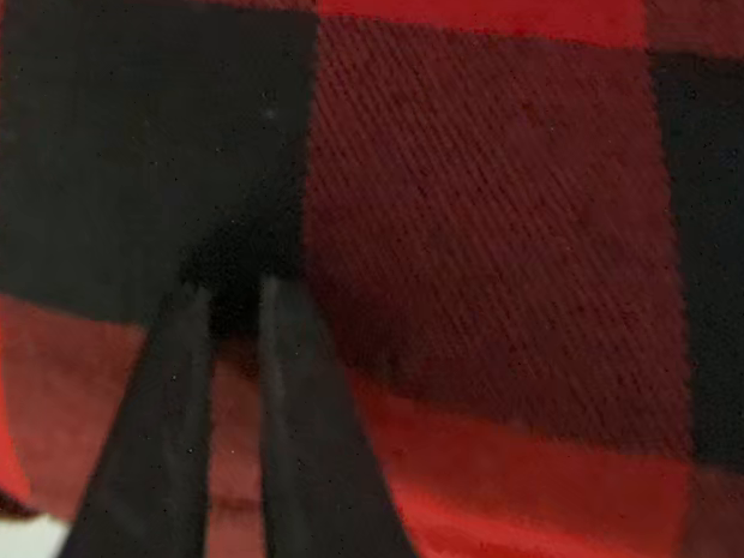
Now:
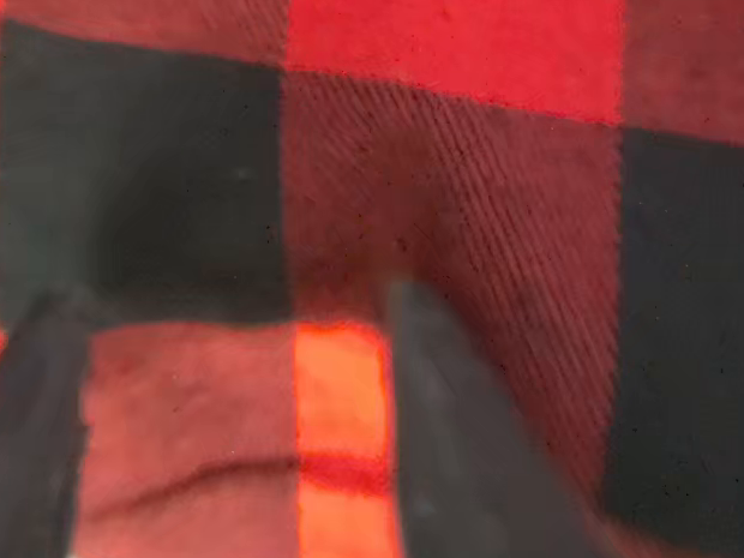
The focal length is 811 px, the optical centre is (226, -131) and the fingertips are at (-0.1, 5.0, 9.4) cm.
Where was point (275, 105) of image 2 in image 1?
[309, 47]
